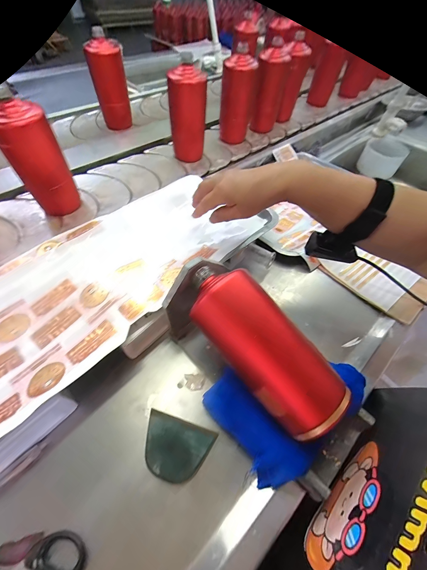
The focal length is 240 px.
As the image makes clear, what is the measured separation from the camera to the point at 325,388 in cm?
23.7

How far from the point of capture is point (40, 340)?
0.988ft

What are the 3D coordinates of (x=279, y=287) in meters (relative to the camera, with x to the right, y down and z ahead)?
(0.114, 0.004, 0.422)

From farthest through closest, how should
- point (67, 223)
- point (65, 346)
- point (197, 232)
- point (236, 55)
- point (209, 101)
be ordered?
1. point (209, 101)
2. point (236, 55)
3. point (67, 223)
4. point (197, 232)
5. point (65, 346)

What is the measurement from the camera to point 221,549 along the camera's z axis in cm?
23.1

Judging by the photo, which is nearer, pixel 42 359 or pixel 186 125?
pixel 42 359

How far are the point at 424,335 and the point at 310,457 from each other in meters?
0.965

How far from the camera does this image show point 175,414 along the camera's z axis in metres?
0.299

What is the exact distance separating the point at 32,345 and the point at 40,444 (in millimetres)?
113

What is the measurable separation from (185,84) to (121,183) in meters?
0.235

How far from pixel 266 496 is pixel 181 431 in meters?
0.110

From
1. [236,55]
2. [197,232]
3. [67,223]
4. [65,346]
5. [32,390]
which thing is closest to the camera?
[32,390]

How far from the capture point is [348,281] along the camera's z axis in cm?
42.5

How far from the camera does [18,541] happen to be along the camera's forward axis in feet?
0.777

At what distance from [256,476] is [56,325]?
11.83 inches

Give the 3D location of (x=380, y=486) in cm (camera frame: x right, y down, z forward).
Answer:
(14.1, 17.0, 20.5)

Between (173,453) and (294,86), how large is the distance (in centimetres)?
85.5

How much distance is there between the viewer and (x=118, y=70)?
1.904ft

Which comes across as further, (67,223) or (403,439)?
(67,223)

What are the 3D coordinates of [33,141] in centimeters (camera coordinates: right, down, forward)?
(-27.9, -22.2, 37.7)

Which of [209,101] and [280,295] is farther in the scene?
[209,101]

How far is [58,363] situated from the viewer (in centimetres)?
28.0

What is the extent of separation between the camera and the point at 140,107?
2.529ft
